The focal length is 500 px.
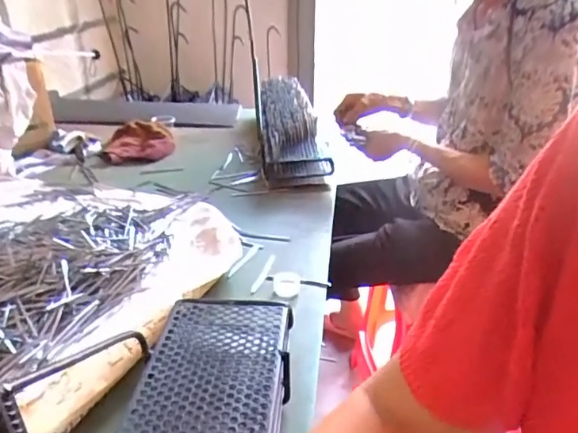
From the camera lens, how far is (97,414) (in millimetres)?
568

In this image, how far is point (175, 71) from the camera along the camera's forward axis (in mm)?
2291

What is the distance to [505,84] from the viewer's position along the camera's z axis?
892 mm

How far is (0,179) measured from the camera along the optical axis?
1.116 metres

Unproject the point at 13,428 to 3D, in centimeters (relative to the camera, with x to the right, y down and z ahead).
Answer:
(-17.4, 13.4, 31.6)

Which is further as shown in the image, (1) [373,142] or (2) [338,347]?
(2) [338,347]

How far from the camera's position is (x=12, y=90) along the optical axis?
122.3 cm

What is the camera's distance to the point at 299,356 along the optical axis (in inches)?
26.21

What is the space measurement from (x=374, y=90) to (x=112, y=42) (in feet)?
5.294

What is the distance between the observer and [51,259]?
78.1 cm

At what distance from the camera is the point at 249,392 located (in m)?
0.493

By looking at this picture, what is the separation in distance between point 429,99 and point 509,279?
1.060 m

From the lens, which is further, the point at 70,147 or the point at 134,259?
the point at 70,147

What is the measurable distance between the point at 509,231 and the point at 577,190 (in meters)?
0.046

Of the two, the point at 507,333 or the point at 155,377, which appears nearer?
the point at 507,333

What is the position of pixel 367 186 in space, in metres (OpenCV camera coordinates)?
(0.219, -0.083, 1.402)

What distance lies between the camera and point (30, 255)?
31.51 inches

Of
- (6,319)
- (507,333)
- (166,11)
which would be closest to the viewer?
(507,333)

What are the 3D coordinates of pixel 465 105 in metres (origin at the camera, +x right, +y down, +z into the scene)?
(0.346, -0.218, 0.983)

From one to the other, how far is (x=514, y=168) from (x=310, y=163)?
430 mm

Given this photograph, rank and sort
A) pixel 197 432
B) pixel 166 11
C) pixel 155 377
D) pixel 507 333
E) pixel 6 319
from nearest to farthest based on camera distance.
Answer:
pixel 507 333, pixel 197 432, pixel 155 377, pixel 6 319, pixel 166 11

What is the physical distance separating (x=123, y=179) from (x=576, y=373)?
3.572 feet

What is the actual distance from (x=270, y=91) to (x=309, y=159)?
0.355 meters
